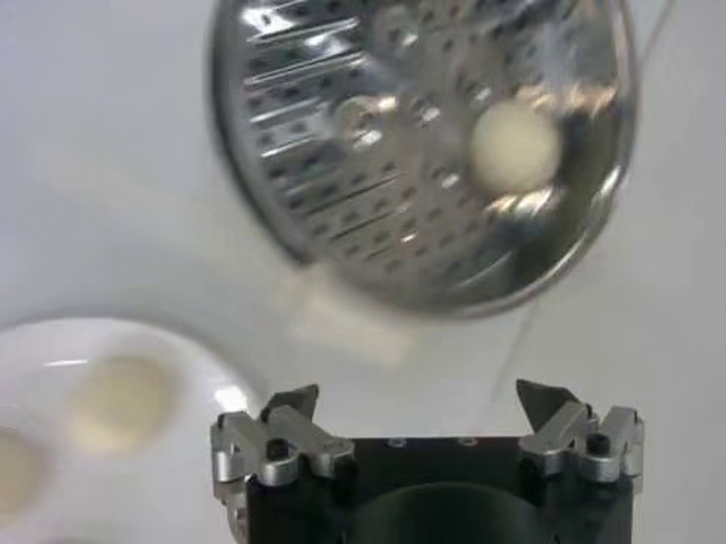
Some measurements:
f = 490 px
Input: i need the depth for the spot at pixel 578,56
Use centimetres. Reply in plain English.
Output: The camera is separated from the spot at pixel 578,56 by 38.0 centimetres.
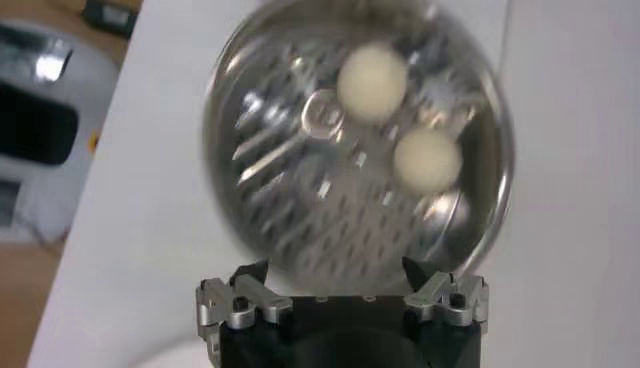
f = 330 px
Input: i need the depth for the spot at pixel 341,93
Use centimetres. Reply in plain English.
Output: The camera is separated from the spot at pixel 341,93 by 34.7 centimetres.
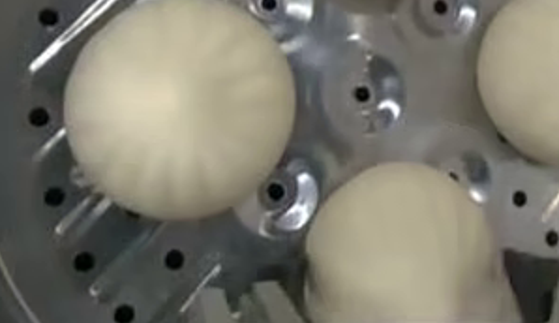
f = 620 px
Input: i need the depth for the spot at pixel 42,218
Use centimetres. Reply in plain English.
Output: The camera is separated from the spot at pixel 42,218 by 23.0 centimetres.
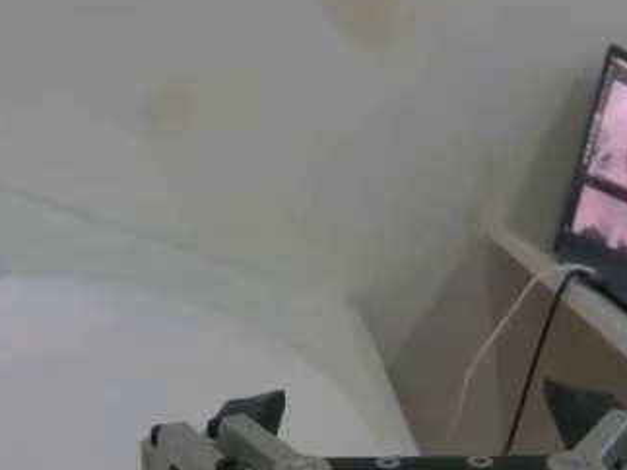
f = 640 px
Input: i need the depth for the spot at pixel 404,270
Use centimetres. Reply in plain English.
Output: The camera is separated from the spot at pixel 404,270 by 78.9 centimetres.
